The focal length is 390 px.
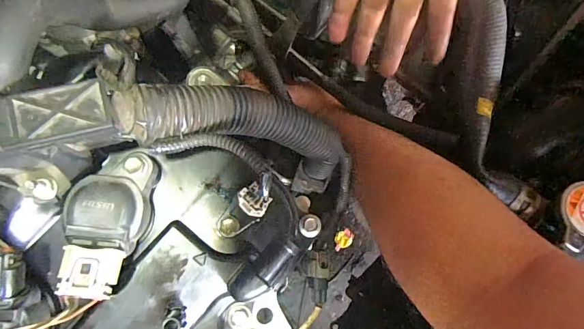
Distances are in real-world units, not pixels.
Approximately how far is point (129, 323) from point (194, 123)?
0.120m

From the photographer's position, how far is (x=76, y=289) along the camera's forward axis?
0.194m

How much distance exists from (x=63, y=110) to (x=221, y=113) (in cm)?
8.0

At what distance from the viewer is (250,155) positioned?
0.215 m

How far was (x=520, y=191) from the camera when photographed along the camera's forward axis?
0.320 m

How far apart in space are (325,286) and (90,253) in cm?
24.3

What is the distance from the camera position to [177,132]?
8.31 inches

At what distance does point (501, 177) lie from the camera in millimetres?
328

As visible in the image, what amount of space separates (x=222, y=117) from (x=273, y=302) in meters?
0.142

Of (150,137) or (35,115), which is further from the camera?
(150,137)

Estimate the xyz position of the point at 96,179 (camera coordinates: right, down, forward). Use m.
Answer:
(-0.109, 0.008, 0.216)

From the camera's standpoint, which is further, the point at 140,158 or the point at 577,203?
the point at 577,203

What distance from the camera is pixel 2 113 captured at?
17.5cm

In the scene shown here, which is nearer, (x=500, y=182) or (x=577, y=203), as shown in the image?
(x=577, y=203)

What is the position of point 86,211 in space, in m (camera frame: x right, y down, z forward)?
(-0.108, 0.025, 0.203)

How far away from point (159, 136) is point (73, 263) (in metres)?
0.078

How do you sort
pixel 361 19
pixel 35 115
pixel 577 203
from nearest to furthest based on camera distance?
pixel 35 115 < pixel 577 203 < pixel 361 19

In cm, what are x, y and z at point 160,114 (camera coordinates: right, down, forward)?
(-7.0, -2.7, 20.5)

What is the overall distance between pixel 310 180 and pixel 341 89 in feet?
0.308

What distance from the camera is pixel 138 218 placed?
215 millimetres

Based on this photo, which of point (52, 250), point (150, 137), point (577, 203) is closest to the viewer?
point (150, 137)

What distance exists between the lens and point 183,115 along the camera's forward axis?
8.30 inches

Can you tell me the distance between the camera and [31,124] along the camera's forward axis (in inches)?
6.89
